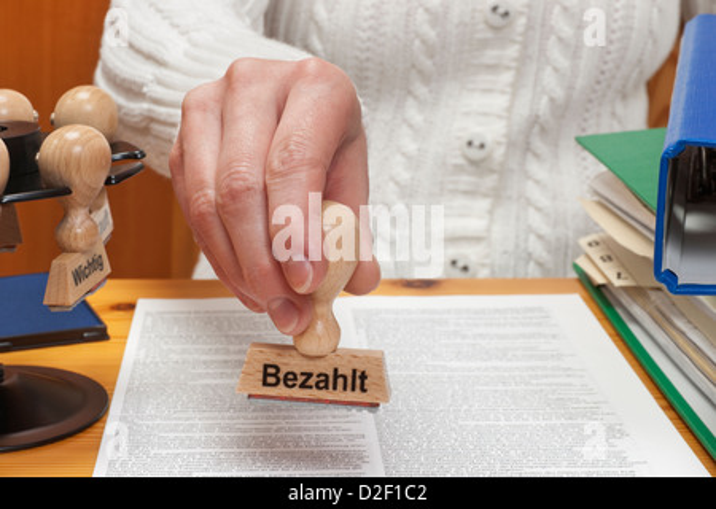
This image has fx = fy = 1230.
The estimated depth of the document @ <430, 415> from the camera is 479 mm.
Relative to the camera, pixel <554, 207> sits at a depth of 707 mm.
The distance from the camera to pixel <533, 112> is 706 mm.
Along the camera's viewing axis, the wooden stamp @ <319, 350> is 440 mm out.
Of pixel <363, 258> and pixel <564, 161>, the shallower in depth is pixel <363, 258>.
